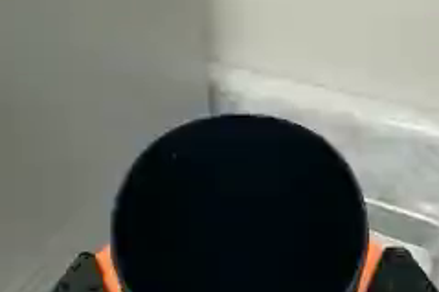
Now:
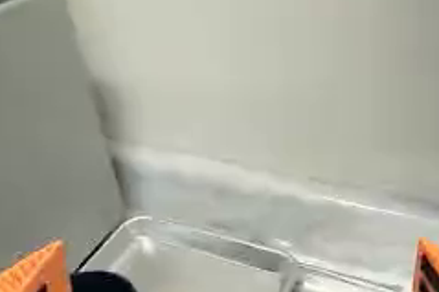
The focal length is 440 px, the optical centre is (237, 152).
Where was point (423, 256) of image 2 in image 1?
moved
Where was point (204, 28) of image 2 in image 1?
out of view
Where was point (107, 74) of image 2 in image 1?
out of view
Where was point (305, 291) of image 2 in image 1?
out of view
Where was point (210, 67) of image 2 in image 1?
out of view
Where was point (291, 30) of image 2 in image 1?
out of view
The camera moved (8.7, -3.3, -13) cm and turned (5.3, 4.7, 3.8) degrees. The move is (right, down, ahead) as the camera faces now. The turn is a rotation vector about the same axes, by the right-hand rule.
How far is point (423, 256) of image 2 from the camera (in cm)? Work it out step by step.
Same point in image 1: it moved, so can't triangulate
Estimated depth ≈ 17.3 cm
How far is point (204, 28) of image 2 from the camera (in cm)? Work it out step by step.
Same point in image 1: out of view, so can't triangulate
Estimated depth ≈ 44.9 cm
